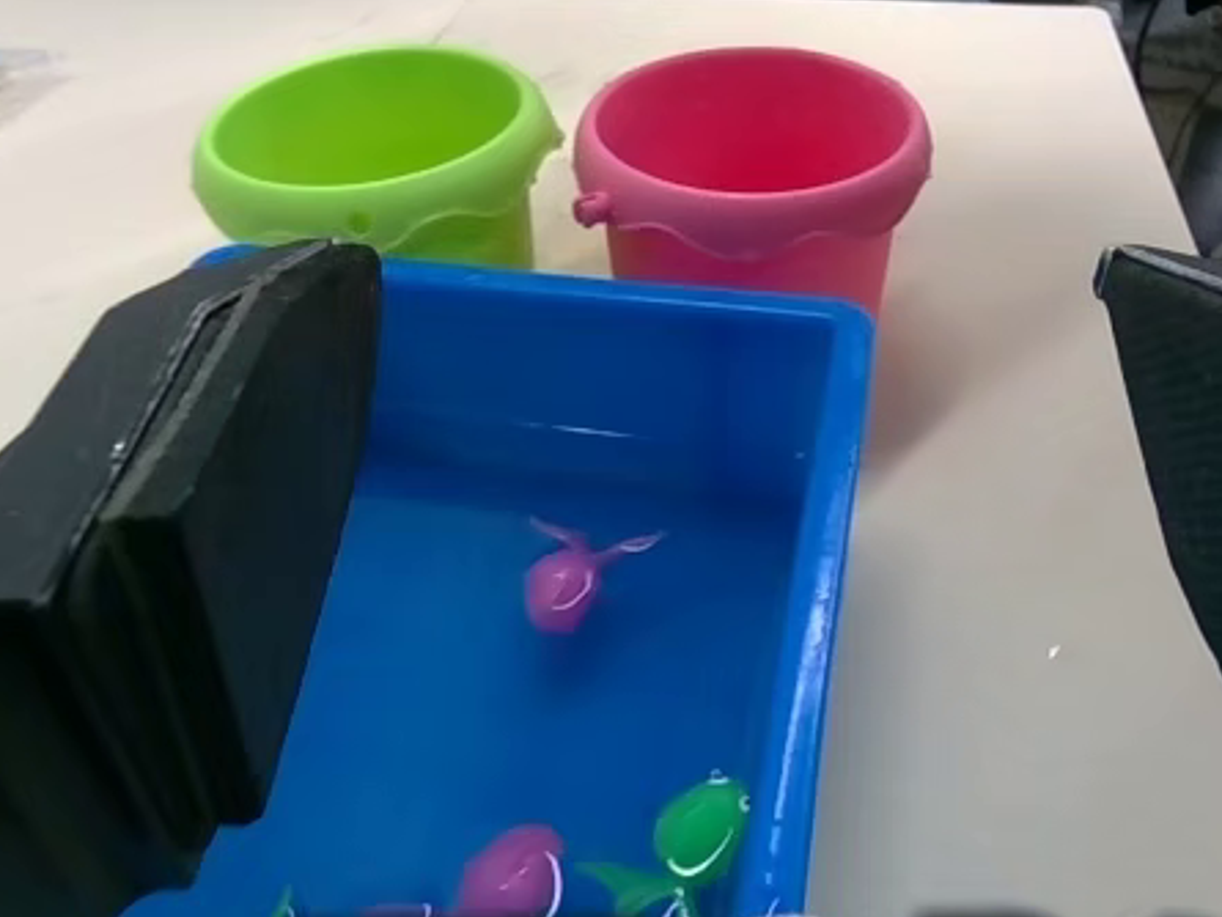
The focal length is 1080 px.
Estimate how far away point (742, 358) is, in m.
0.285
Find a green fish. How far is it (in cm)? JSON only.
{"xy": [698, 836], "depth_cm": 22.7}
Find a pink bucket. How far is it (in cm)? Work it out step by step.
Pixel: (698, 196)
Opposite edges: (578, 146), (918, 192)
Span in pixels = √((918 − 578)² + (192 − 146)²) = 343 px
True span ≈ 10.4 cm
Depth = focal length × true span ÷ span in pixels = 1080 × 10.4 ÷ 343 = 32.7 cm
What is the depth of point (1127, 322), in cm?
9.6
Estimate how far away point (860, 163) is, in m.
0.364
